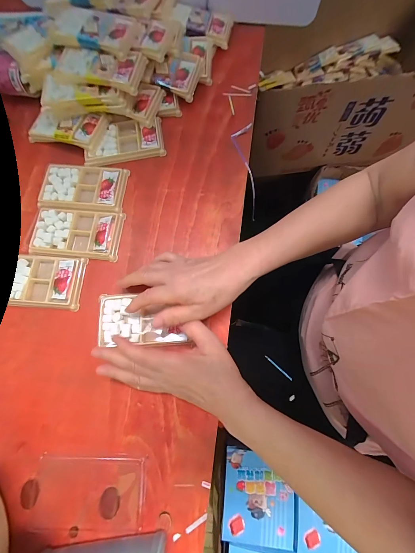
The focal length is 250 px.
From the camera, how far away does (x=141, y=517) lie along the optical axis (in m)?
0.292

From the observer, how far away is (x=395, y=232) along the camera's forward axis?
0.805 ft

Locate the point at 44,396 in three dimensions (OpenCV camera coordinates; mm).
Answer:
(-216, 159, 326)

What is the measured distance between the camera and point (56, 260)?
0.368m

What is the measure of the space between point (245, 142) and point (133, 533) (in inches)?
22.18

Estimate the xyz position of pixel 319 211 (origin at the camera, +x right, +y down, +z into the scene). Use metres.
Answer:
(0.140, -0.082, 0.310)

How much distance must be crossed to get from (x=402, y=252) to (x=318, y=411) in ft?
0.967

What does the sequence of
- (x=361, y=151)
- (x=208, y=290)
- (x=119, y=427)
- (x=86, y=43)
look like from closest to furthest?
(x=208, y=290) < (x=119, y=427) < (x=86, y=43) < (x=361, y=151)

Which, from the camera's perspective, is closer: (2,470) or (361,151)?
(2,470)

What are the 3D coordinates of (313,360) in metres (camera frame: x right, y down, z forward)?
(0.153, 0.121, 0.355)

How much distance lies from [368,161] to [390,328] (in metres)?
0.816

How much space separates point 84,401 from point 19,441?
3.64 inches

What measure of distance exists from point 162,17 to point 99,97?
20.5 cm

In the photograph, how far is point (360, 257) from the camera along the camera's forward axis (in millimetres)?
339

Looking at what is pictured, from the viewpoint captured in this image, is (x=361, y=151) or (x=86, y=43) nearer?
(x=86, y=43)

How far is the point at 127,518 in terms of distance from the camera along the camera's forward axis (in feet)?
0.956

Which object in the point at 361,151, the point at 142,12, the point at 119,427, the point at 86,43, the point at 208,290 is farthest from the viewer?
the point at 361,151

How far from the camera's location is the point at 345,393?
286 millimetres

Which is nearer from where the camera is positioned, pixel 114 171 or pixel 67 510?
pixel 67 510

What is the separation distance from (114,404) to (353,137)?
0.881 m

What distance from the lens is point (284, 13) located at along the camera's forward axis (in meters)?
0.565

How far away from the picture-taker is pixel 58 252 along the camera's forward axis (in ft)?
1.220

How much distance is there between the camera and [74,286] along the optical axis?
1.181ft
